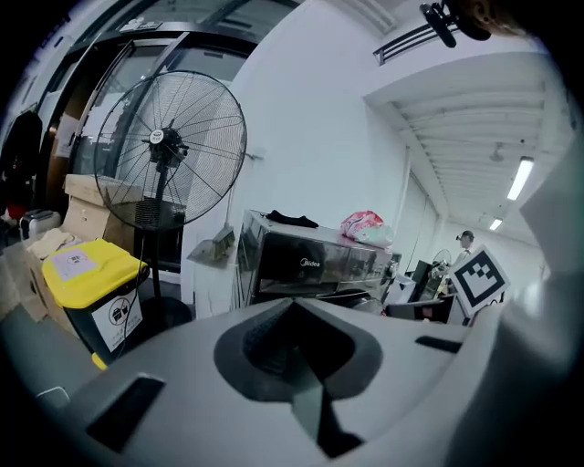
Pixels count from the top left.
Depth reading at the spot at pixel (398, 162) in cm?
152.2
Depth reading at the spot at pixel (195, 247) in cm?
72.2
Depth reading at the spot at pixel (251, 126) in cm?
76.8
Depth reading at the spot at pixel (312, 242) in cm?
27.4
